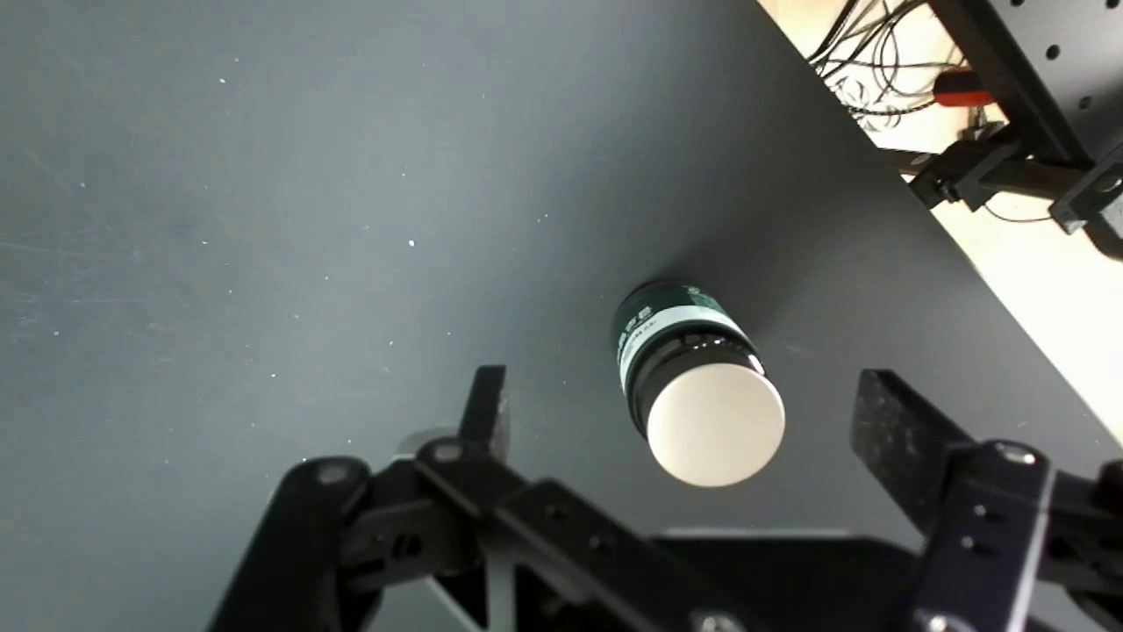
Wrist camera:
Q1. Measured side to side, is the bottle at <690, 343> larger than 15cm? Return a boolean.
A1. False

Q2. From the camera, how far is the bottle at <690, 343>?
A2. About 10.8in.

